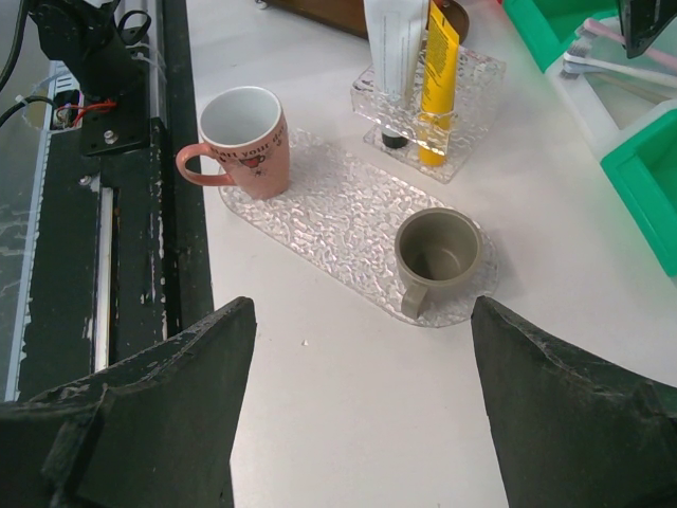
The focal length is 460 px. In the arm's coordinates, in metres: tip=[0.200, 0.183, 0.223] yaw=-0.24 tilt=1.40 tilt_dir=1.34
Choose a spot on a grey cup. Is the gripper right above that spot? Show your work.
Grey cup: at (438, 235)
Going straight down, the gripper lands at: (387, 417)
Offset right in the picture ≈ 0.046 m
Offset up in the picture ≈ 0.137 m
Picture right, in the arm's axes = (cos(yaw), sin(yaw)) = (cos(-0.24), sin(-0.24)) = (0.971, -0.238)
Picture up, in the arm's axes = (-sin(yaw), cos(yaw)) = (0.238, 0.971)
Move = offset right × picture right + offset up × picture up = 0.046 × (0.971, -0.238) + 0.137 × (0.238, 0.971) = (0.077, 0.122) m
New position = tip + move = (0.200, 0.183) + (0.077, 0.122) = (0.277, 0.305) m
Distance to move = √(0.077² + 0.122²) = 0.144 m
Lined up (within 0.02 m)? 0.144 ≥ 0.02, so no
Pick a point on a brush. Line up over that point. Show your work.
Brush: at (593, 31)
Going straight down, the gripper lands at: (387, 417)
Offset right in the picture ≈ 0.203 m
Offset up in the picture ≈ 0.327 m
Picture right, in the arm's axes = (cos(yaw), sin(yaw)) = (cos(-0.24), sin(-0.24)) = (0.971, -0.238)
Picture up, in the arm's axes = (-sin(yaw), cos(yaw)) = (0.238, 0.971)
Move = offset right × picture right + offset up × picture up = 0.203 × (0.971, -0.238) + 0.327 × (0.238, 0.971) = (0.275, 0.269) m
New position = tip + move = (0.200, 0.183) + (0.275, 0.269) = (0.475, 0.452) m
Distance to move = √(0.275² + 0.269²) = 0.385 m
Lined up before moving (within 0.02 m)? 0.385 ≥ 0.02, so no
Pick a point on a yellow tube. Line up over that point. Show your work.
Yellow tube: at (438, 95)
Going straight down, the gripper lands at: (387, 417)
Offset right in the picture ≈ 0.050 m
Offset up in the picture ≈ 0.230 m
Picture right, in the arm's axes = (cos(yaw), sin(yaw)) = (cos(-0.24), sin(-0.24)) = (0.971, -0.238)
Picture up, in the arm's axes = (-sin(yaw), cos(yaw)) = (0.238, 0.971)
Move = offset right × picture right + offset up × picture up = 0.050 × (0.971, -0.238) + 0.230 × (0.238, 0.971) = (0.103, 0.211) m
New position = tip + move = (0.200, 0.183) + (0.103, 0.211) = (0.303, 0.394) m
Distance to move = √(0.103² + 0.211²) = 0.235 m
Lined up before moving (within 0.02 m)? 0.235 ≥ 0.02, so no
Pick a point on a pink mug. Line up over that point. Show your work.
Pink mug: at (241, 119)
Going straight down, the gripper lands at: (387, 417)
Offset right in the picture ≈ -0.118 m
Offset up in the picture ≈ 0.237 m
Picture right, in the arm's axes = (cos(yaw), sin(yaw)) = (cos(-0.24), sin(-0.24)) = (0.971, -0.238)
Picture up, in the arm's axes = (-sin(yaw), cos(yaw)) = (0.238, 0.971)
Move = offset right × picture right + offset up × picture up = -0.118 × (0.971, -0.238) + 0.237 × (0.238, 0.971) = (-0.058, 0.258) m
New position = tip + move = (0.200, 0.183) + (-0.058, 0.258) = (0.142, 0.441) m
Distance to move = √((-0.058)² + 0.258²) = 0.264 m
Lined up before moving (within 0.02 m)? 0.264 ≥ 0.02, so no
